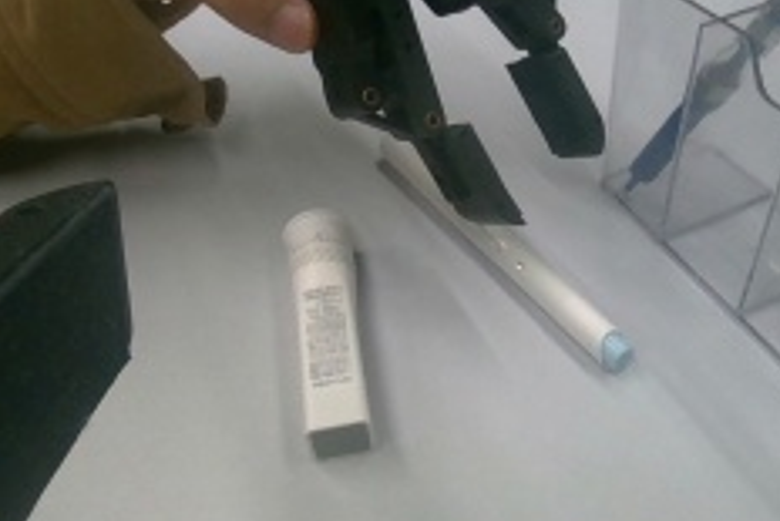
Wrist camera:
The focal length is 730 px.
Width across the small white tube @ column 317, row 233, please.
=> 19 millimetres.
What's the camera depth reading for the small white tube @ column 317, row 233?
=> 268 millimetres.
